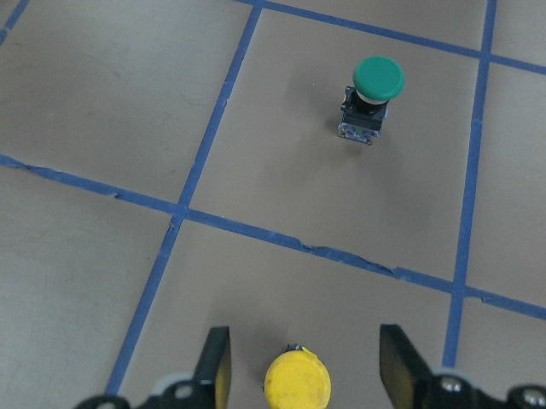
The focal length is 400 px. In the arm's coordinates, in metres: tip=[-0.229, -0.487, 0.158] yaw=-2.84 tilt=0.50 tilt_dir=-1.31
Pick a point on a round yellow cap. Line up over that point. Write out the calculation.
Round yellow cap: pixel (296, 377)
Going straight down, the gripper lands at: (294, 353)
Error right in the picture ~ 0.001 m
Error up in the picture ~ -0.014 m
Picture right, in the arm's axes = (cos(yaw), sin(yaw)) = (cos(-2.84), sin(-2.84)) = (-0.955, -0.297)
Picture up, in the arm's axes = (-sin(yaw), cos(yaw)) = (0.297, -0.955)
Move = error right * picture right + error up * picture up = 0.001 * (-0.955, -0.297) + (-0.014) * (0.297, -0.955) = (-0.005, 0.013) m
New position = tip + move = (-0.229, -0.487) + (-0.005, 0.013) = (-0.234, -0.474) m
Length of the move = sqrt((-0.005)**2 + 0.013**2) = 0.014 m
Already lined up (within 0.02 m)? 0.014 < 0.02, so yes
